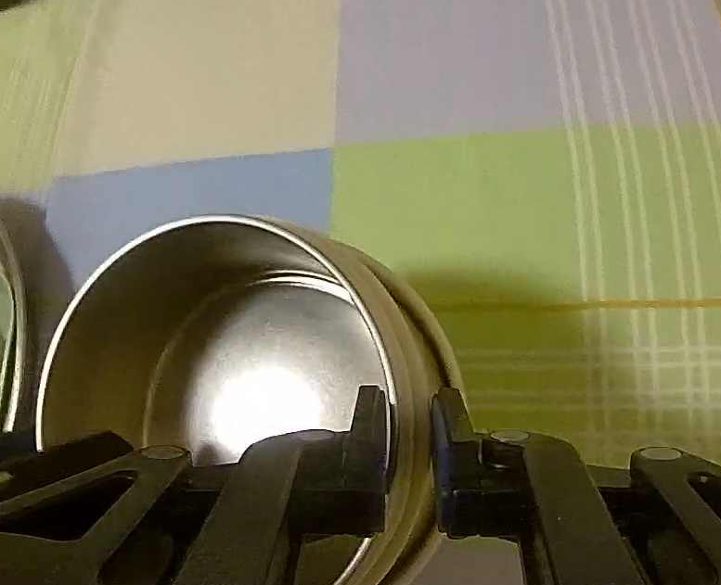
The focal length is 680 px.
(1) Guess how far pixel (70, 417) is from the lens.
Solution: roughly 6.9 in
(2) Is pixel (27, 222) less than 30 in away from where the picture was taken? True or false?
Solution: true
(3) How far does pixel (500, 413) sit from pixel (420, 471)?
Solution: roughly 4.7 in
